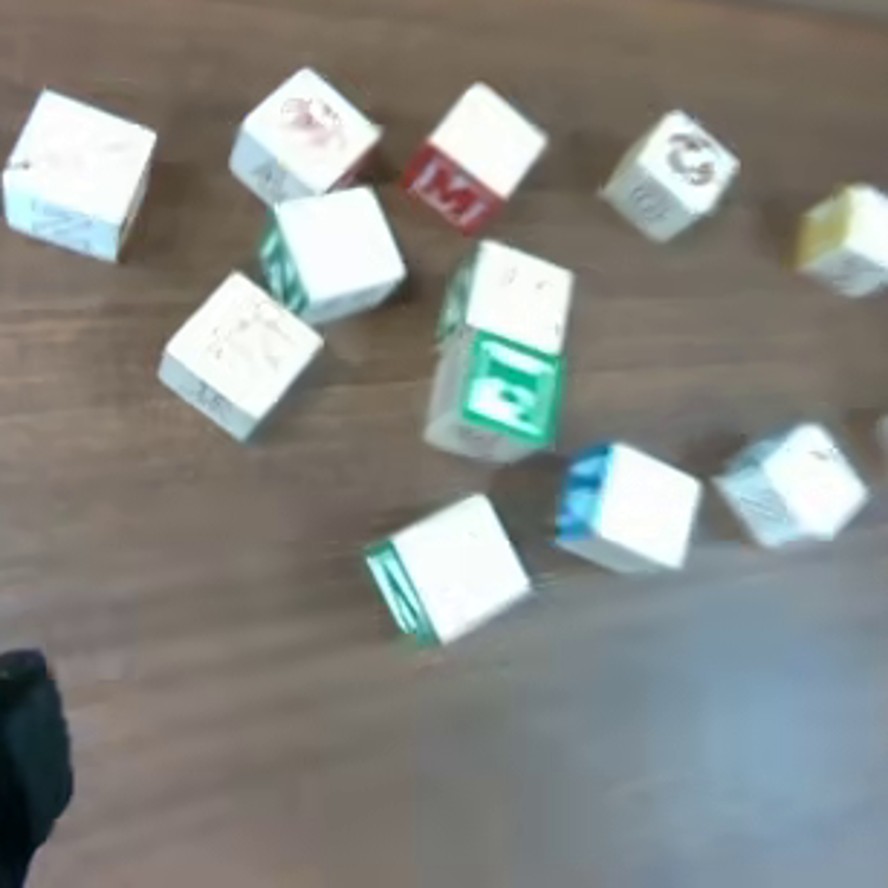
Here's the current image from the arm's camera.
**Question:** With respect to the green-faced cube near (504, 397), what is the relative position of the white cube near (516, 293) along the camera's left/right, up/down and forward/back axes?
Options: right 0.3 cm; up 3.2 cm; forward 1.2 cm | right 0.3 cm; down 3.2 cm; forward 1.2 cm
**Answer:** right 0.3 cm; up 3.2 cm; forward 1.2 cm

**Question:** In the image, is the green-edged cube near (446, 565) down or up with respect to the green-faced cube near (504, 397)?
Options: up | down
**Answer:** down

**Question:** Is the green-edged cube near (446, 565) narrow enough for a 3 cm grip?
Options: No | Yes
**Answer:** No

